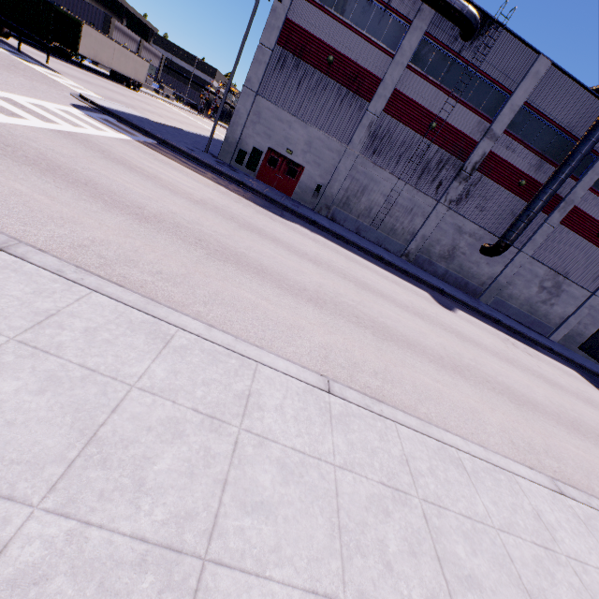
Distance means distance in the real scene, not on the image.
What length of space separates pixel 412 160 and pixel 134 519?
24.5 metres

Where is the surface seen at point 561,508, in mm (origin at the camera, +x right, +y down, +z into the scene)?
(4534, 3626, 5191)

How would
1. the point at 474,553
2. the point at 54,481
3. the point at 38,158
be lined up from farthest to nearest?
1. the point at 38,158
2. the point at 474,553
3. the point at 54,481

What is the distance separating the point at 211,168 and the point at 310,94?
8726 mm

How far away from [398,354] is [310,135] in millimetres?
18569

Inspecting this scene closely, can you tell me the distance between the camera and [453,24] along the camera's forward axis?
1844 cm

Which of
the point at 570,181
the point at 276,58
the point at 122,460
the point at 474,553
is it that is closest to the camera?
the point at 122,460

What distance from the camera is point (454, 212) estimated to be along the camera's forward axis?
75.5 ft

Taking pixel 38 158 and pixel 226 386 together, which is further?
pixel 38 158

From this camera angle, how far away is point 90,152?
9.98m

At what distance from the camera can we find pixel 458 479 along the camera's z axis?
4.52 m

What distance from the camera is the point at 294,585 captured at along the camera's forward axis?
2432 millimetres

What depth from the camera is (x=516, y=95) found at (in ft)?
64.4

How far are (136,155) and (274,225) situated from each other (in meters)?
6.33

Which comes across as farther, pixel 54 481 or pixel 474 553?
pixel 474 553

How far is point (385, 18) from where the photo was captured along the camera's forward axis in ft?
60.7

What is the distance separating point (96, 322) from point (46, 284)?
89 cm

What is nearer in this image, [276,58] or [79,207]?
[79,207]

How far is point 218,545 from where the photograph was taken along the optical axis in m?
2.41

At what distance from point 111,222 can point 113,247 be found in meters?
1.21

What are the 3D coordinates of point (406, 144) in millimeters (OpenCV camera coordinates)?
(7587, -10966, 21203)

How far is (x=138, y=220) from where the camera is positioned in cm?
739

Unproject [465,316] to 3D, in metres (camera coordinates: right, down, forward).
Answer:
(9.82, 1.02, 17.70)
